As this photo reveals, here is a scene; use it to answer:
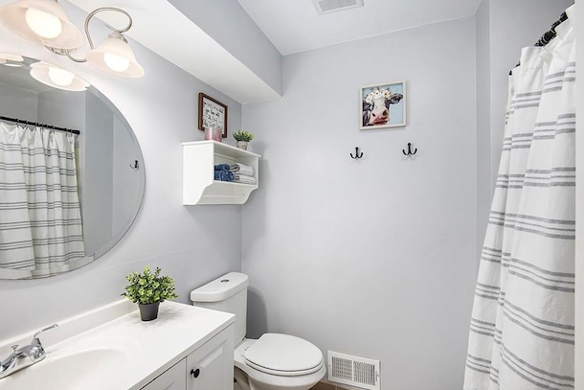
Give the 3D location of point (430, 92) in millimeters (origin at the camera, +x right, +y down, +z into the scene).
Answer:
(862, -638, 1697)

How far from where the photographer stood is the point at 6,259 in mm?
878

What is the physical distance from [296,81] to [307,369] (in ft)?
6.18

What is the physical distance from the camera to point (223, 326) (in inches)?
46.1

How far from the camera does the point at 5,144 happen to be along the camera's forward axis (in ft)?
2.93

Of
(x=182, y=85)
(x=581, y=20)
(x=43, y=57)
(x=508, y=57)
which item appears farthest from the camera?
(x=182, y=85)

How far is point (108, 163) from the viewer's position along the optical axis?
1206mm

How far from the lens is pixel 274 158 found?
2069 mm

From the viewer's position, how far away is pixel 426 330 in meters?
1.67

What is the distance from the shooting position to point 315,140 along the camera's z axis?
1.95 metres

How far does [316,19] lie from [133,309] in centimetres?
190

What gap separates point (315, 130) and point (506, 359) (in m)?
1.58

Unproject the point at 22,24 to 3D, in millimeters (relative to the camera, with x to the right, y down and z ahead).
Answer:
(-842, -532, 843)

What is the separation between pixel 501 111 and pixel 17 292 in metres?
2.14

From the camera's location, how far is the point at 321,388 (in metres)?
1.85

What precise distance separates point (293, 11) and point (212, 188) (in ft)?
3.79

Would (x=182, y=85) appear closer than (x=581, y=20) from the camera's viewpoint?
No

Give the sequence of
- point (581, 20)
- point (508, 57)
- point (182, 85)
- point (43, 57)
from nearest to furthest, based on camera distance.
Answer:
point (581, 20) → point (43, 57) → point (508, 57) → point (182, 85)

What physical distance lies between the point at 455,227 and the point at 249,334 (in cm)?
167

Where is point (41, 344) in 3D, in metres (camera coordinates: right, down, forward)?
(-0.87, 0.52, 0.93)

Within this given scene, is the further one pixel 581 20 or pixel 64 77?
pixel 64 77

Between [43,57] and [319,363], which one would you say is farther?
[319,363]

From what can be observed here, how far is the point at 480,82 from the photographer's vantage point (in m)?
1.54
